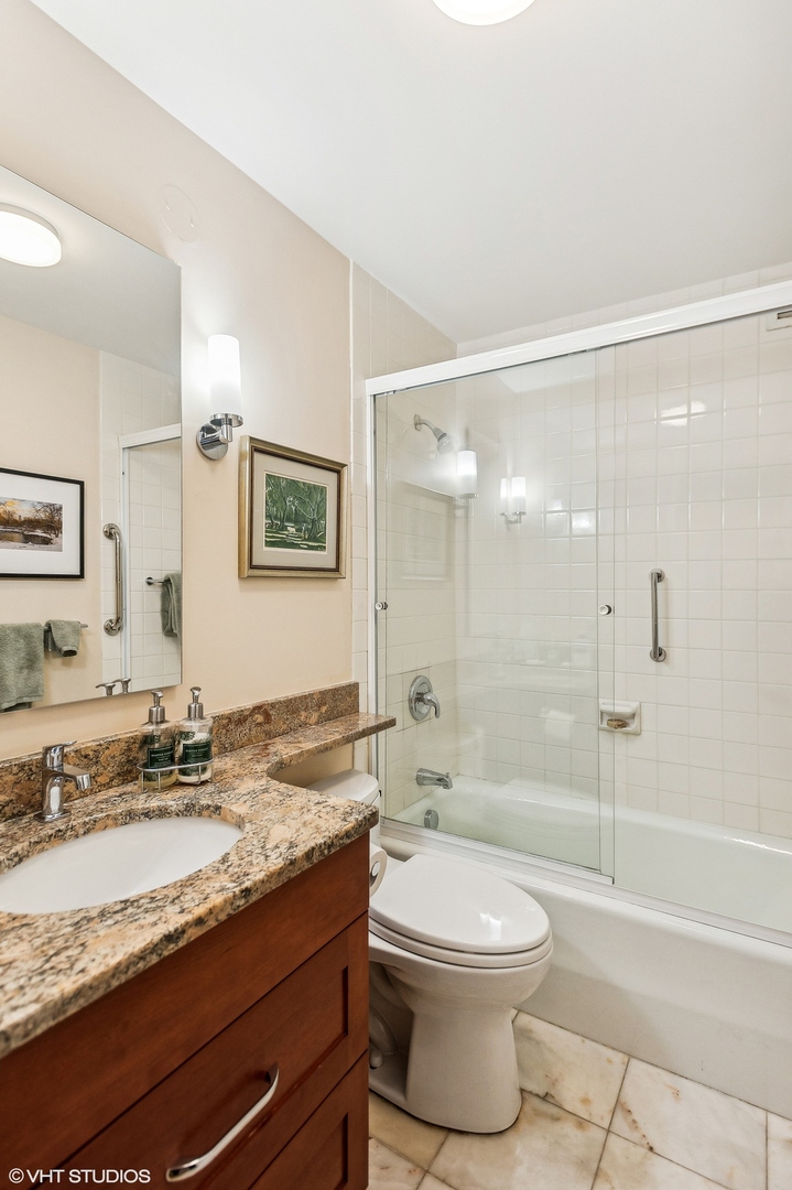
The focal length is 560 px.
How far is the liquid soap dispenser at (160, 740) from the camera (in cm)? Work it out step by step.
Edges: (158, 690), (158, 790)
Physical size ≈ 21.4 cm
Apparent size = 790 − 690 = 100 px
Depth = focal length × physical size / apparent size = 560 × 21.4 / 100 = 119.8 cm
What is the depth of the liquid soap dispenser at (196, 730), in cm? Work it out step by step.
Edges: (194, 687), (194, 784)
Physical size ≈ 21.5 cm
Apparent size = 784 − 687 = 97 px
Depth = focal length × physical size / apparent size = 560 × 21.5 / 97 = 124.1 cm
